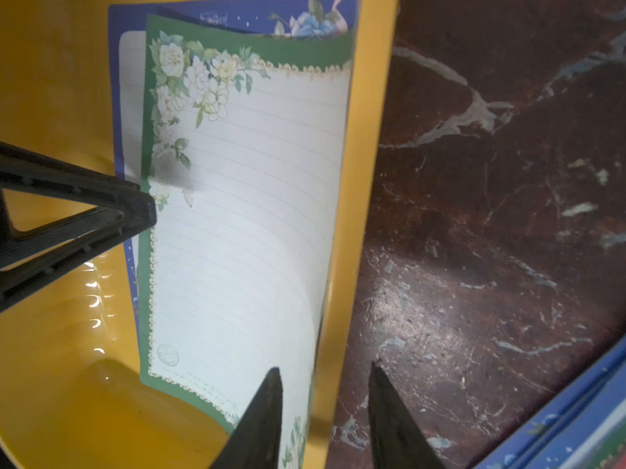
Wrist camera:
**Question:** Farther one, the point at (310,393) or the point at (99,98)?
**Answer:** point at (99,98)

**Question:** What depth does the camera see the point at (597,232) at? (Unit: inches) Roughly is fine. Digits only.
**Answer:** 4

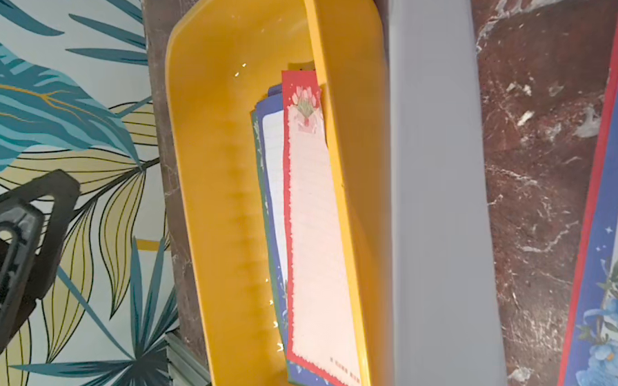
**Question:** Farther one, the point at (536,333) or the point at (47,230)?
**Answer:** point at (47,230)

**Question:** What depth does the camera see the point at (362,238) at? (Unit: inches) Roughly is fine. Digits only.
**Answer:** 10

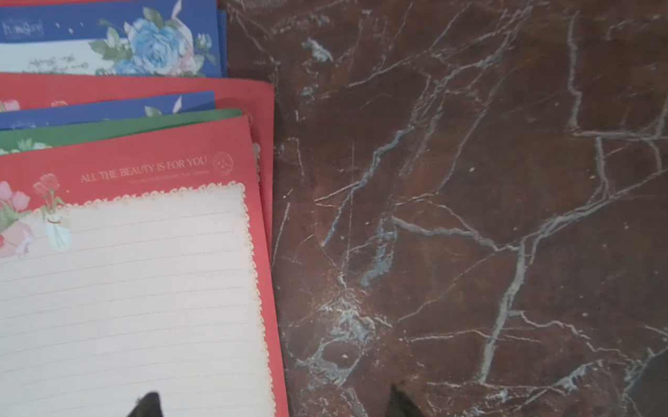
**Question:** Farther one, the point at (562,242) or the point at (167,25)?
**Answer:** point at (562,242)

**Question:** What depth does the camera see the point at (542,175) at? (Unit: inches) Roughly is fine. Digits only.
**Answer:** 8

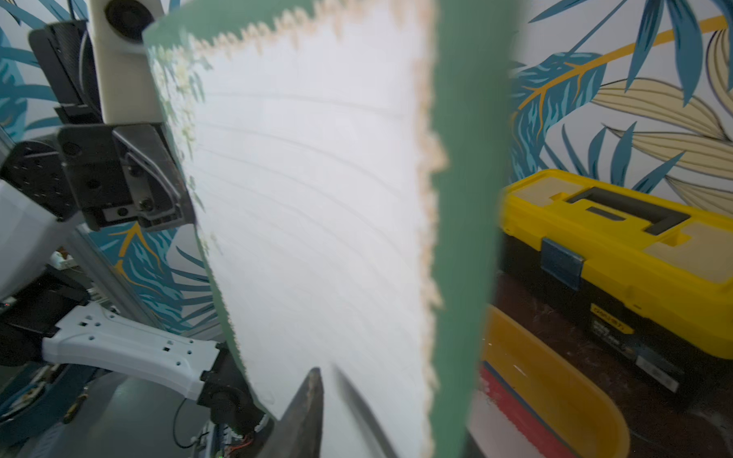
**Question:** Farther one, the point at (353,270) or the point at (652,131)?
**Answer:** point at (652,131)

**Question:** What depth does the camera see the point at (82,330) at? (Unit: inches) Roughly is fine. Digits only.
**Answer:** 14

